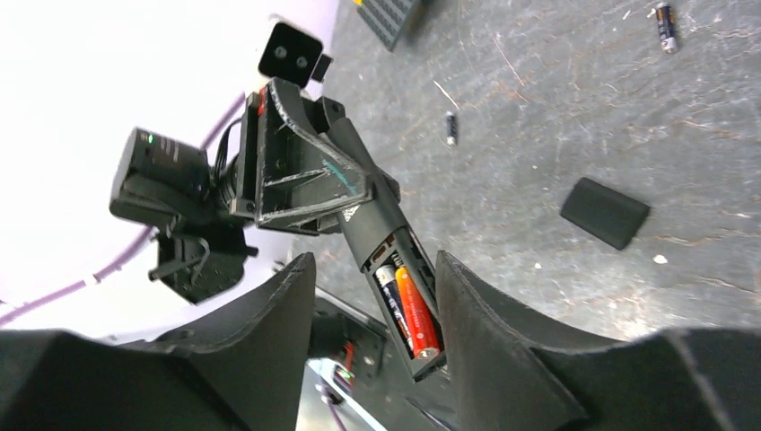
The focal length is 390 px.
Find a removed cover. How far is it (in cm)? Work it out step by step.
Position in the image: (604, 212)
Edge pixels: (571, 191), (638, 230)
Span in the image = √((638 - 571)² + (230 - 191)²) = 78 px
True span ≈ 6.3 cm
Depth = focal length · true span / span in the image = 390 · 6.3 / 78 = 31.5 cm
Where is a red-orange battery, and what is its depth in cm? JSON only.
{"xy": [418, 312], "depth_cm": 16.8}
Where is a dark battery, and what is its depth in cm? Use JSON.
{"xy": [391, 296], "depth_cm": 18.5}
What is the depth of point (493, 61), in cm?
44.4
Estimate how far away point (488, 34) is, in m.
0.456
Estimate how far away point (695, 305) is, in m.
0.265
